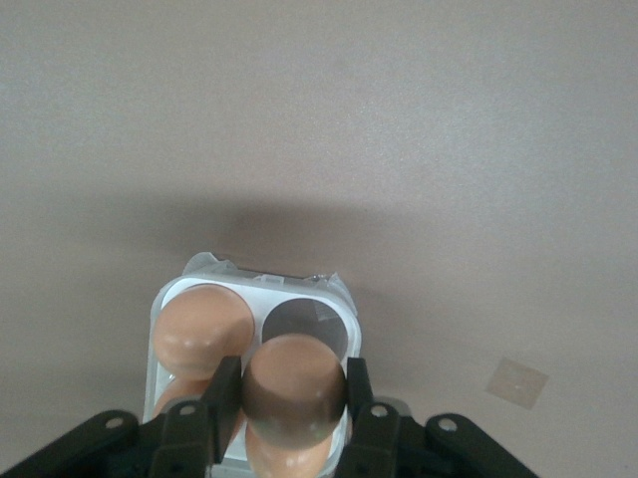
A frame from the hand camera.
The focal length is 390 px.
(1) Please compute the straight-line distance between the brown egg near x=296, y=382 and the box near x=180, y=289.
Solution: 3.1 inches.
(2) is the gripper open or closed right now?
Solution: it's partly closed, with its fingers on either side of an egg.
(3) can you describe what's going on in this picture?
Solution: a black two-fingered gripper is reaching in from the bottom of the view, with a brown egg between its fingers. just beyond and below it is a light-colored egg carton with more brown eggs and an empty slot. the surface around it is plain and pale, with a small tan square off to the right.
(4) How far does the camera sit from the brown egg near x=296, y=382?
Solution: 5.4 inches.
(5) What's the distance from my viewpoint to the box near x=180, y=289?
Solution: 7.2 inches.
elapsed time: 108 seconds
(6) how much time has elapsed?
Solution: 108 seconds
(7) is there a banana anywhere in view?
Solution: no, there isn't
